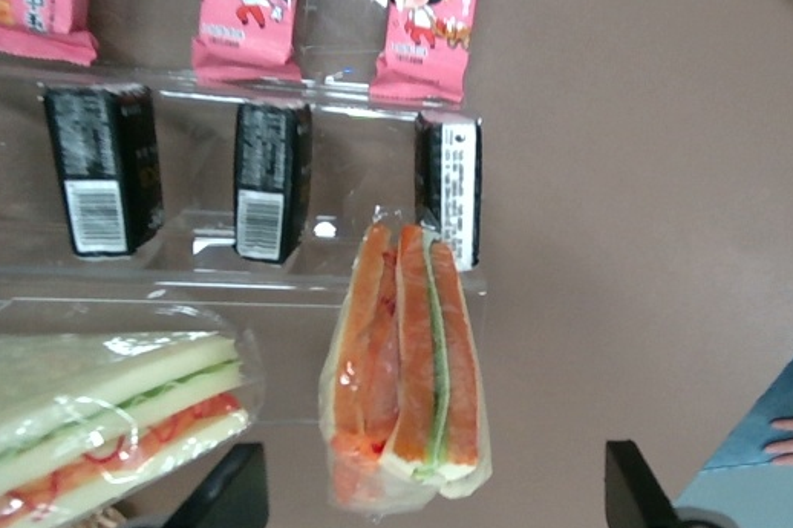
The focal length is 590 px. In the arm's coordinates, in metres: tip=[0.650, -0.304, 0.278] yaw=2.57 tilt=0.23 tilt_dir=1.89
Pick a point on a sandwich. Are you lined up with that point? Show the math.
Sandwich: at (409, 360)
Spot straight below the gripper: (420, 345)
Offset right in the image ≈ -0.004 m
Offset up in the image ≈ -0.004 m
Image right, in the arm's axes = (cos(yaw), sin(yaw)) = (cos(2.57), sin(2.57)) = (-0.841, 0.541)
Image up, in the arm's axes = (-sin(yaw), cos(yaw)) = (-0.541, -0.841)
Move = offset right × image right + offset up × image up = -0.004 × (-0.841, 0.541) + (-0.004) × (-0.541, -0.841) = (0.006, 0.001) m
Goal = tip + move = (0.650, -0.304) + (0.006, 0.001) = (0.656, -0.303) m
Distance to move = √(0.006² + 0.001²) = 0.006 m
Lined up (within 0.02 m)? 0.006 < 0.02, so yes
